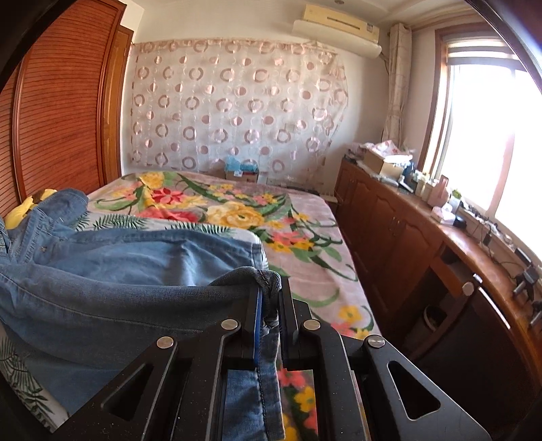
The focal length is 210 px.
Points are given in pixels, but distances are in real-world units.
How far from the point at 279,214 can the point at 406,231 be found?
0.777 metres

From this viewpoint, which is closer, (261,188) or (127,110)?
(261,188)

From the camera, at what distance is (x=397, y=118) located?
4.869 feet

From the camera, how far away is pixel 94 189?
3.426ft

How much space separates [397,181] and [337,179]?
731mm

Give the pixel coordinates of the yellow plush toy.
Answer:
(20,210)

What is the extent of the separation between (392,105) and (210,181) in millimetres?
1733

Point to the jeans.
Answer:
(102, 278)

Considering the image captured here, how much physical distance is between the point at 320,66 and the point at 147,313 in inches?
88.74

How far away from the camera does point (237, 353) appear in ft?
0.208

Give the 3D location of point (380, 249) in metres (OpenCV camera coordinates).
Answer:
(0.767, 0.087, 1.315)

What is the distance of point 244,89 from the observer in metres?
1.653

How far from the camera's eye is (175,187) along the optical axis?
1.161m

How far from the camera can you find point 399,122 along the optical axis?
1.488 metres

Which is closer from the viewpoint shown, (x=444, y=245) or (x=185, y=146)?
(x=444, y=245)

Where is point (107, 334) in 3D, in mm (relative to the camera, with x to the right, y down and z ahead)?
(-130, 80, 126)

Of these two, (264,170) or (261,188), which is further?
(264,170)

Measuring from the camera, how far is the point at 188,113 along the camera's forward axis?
1.725m

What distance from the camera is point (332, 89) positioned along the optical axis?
164.0cm
